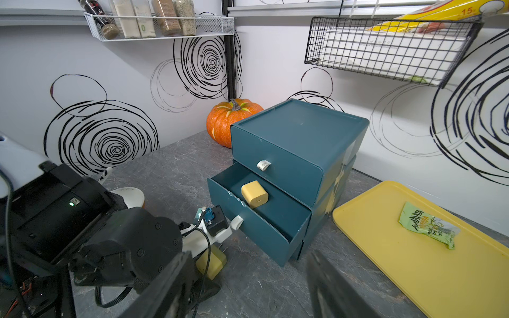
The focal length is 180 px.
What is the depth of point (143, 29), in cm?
49.4
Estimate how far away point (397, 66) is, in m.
0.324
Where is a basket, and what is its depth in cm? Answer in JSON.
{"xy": [352, 44], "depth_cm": 35.8}
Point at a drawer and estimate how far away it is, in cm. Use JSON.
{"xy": [306, 137], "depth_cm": 29.9}
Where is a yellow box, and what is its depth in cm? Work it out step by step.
Pixel: (255, 194)
Edge pixels: (249, 183), (260, 205)
Span in pixels = √((260 − 249)² + (205 − 183)²) = 25 px
True span ≈ 4.6 cm
Distance from the camera = focal length × true span / span in pixels = 180 × 4.6 / 25 = 33.1 cm
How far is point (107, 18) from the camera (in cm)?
44.1
